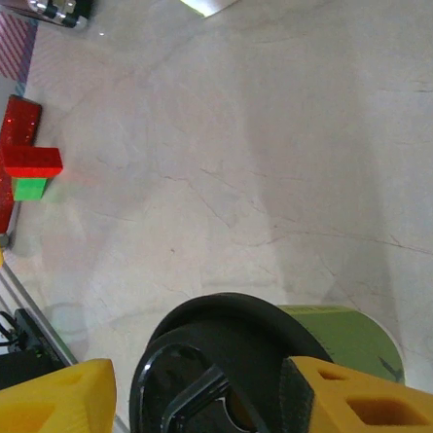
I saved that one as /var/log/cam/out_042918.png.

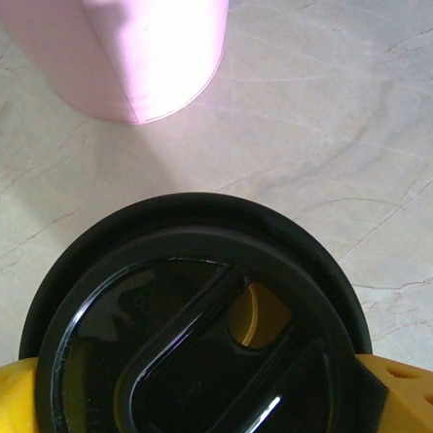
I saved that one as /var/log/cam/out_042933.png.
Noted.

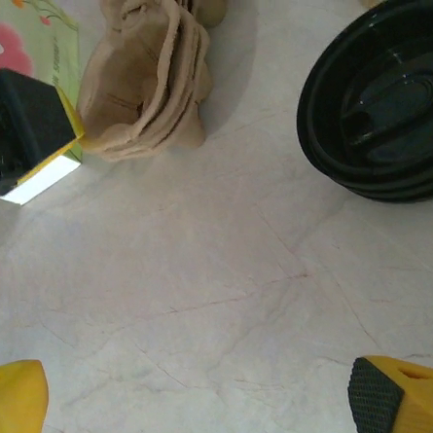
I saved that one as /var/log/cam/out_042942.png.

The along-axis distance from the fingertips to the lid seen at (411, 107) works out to 11 cm.
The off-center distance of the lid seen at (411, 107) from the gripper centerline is 10 cm to the right.
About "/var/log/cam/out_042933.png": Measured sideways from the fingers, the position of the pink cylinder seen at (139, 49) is 2 cm to the left.
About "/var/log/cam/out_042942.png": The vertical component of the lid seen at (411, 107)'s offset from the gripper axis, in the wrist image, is 5 cm up.
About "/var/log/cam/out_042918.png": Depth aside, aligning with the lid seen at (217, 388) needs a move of 1 cm to the right and 2 cm down.
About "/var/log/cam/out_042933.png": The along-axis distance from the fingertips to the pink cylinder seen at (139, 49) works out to 8 cm.
